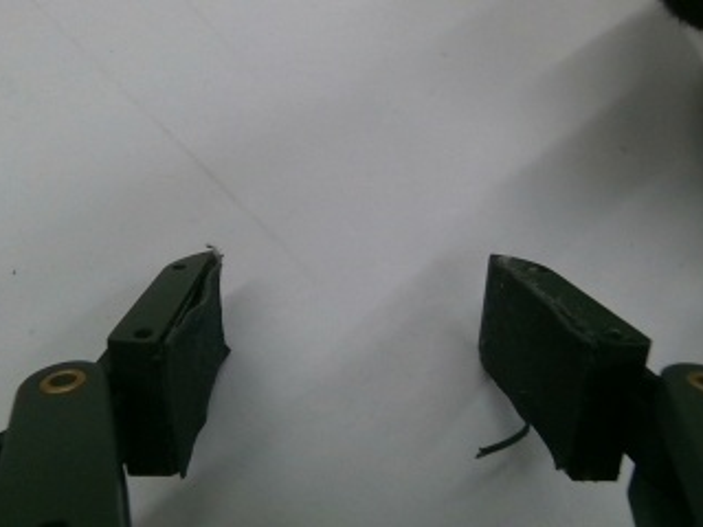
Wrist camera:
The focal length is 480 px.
Depth to the point at (x=128, y=367), please. (in inches)
=> 2.7 inches
I'd like the distance from the camera to the point at (x=69, y=71). (in inches)
=> 6.0 inches
Length of the straight line joining the point at (x=69, y=71) and the point at (x=139, y=23), in inches?
=> 1.2 inches
How far back from the lens is the point at (x=139, y=23), in inches?
=> 6.5 inches
How far off is the point at (x=58, y=148) from whoever took this picture, in inches?
=> 5.6 inches
